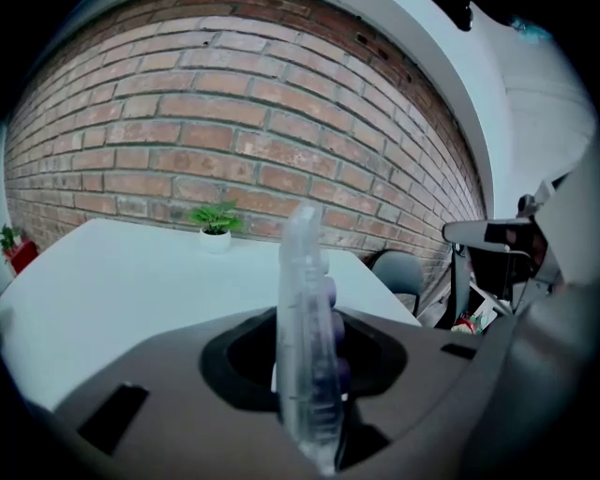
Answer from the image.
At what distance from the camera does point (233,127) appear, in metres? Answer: 0.220 m from the camera.
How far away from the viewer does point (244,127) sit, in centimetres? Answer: That's 22.5 cm.
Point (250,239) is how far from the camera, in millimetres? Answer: Estimated at 336 mm.
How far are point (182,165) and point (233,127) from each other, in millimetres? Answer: ~130 mm
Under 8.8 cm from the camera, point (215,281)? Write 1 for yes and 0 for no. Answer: 0
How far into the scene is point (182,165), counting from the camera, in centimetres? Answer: Maybe 21.9 cm.
